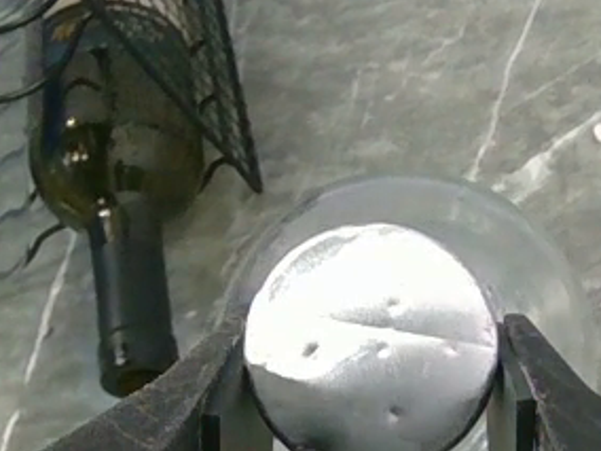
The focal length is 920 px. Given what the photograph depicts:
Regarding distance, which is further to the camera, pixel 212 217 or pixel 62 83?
pixel 212 217

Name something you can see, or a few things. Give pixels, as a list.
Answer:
- clear wine bottle (409, 356)

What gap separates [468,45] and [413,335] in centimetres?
34.3

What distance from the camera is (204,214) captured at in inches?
17.70

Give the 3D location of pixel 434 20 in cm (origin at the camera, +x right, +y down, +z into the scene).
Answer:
(6.8, -10.3, 45.5)

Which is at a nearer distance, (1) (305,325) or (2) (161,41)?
(1) (305,325)

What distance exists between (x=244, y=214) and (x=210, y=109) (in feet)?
0.169

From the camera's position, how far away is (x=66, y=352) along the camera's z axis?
44.1 cm

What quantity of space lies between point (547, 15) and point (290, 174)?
0.472ft

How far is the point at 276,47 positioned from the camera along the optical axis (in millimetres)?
488

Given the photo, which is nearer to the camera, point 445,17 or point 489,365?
point 489,365

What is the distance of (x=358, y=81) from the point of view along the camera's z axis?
1.489 feet

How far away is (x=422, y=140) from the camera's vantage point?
0.419m

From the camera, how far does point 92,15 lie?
42.2 centimetres

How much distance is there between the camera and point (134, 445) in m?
0.093

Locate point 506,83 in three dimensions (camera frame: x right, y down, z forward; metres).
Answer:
(0.096, -0.066, 0.416)

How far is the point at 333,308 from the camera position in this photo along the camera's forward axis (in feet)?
0.389

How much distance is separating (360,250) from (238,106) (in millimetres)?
352
